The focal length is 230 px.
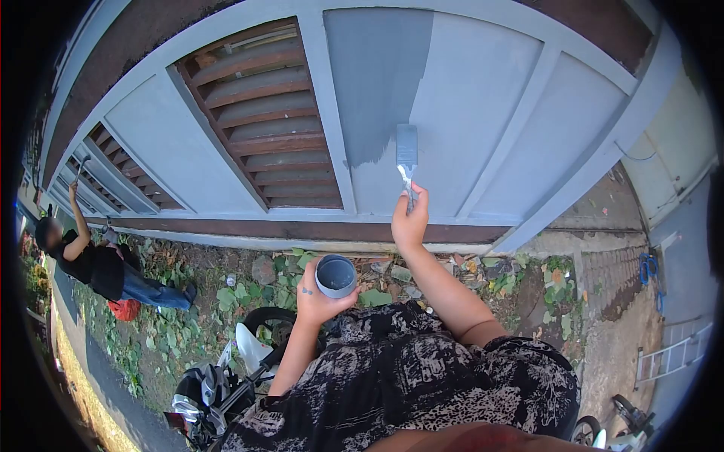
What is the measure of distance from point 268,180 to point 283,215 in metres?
0.226

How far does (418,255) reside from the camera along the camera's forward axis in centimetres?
44.6

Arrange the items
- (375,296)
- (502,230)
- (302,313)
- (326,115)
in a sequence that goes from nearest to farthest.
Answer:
(302,313), (326,115), (502,230), (375,296)

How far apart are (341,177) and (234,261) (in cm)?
130.2

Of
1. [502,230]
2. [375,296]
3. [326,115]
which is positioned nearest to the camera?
[326,115]

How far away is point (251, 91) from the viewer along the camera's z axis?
0.465m

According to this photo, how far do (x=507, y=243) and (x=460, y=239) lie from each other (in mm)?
292

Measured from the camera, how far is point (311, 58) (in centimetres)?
36.5

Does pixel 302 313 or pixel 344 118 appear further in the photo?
pixel 344 118

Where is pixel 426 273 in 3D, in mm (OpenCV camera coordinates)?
(106, 96, 436)

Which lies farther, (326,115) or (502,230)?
(502,230)

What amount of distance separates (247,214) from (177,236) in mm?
1224

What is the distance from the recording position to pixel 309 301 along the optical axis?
0.404 meters

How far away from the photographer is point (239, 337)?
0.887 meters

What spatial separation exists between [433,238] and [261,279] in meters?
1.159

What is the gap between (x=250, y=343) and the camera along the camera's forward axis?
2.766 feet

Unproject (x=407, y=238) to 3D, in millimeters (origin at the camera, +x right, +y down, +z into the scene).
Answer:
(69, 28, 448)

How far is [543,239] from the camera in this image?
1.496 metres

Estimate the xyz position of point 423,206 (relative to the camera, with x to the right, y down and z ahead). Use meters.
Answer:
(0.104, -0.035, 0.459)

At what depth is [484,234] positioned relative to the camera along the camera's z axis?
1186 millimetres

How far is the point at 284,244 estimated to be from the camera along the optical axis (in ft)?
4.583

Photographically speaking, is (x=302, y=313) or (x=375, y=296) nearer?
(x=302, y=313)

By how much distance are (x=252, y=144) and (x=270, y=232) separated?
70.8 cm
